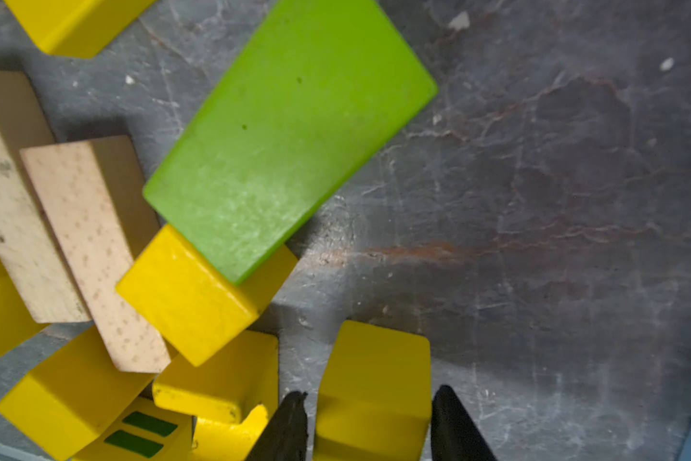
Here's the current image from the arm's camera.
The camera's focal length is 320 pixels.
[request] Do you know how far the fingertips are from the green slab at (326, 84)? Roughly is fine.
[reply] 8cm
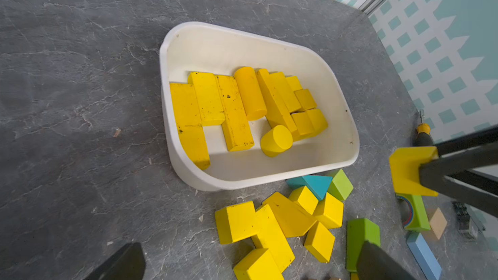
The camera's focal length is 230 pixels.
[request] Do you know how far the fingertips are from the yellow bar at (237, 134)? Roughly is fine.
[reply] 17cm
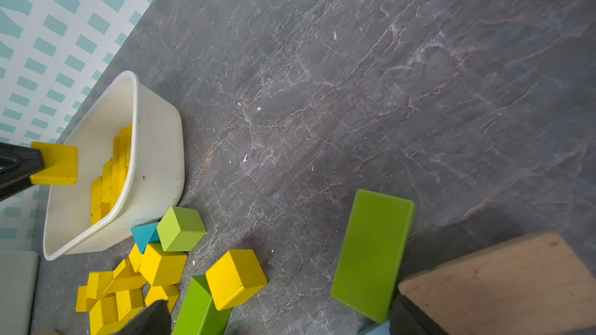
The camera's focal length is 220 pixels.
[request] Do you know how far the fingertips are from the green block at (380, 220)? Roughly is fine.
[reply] 7cm
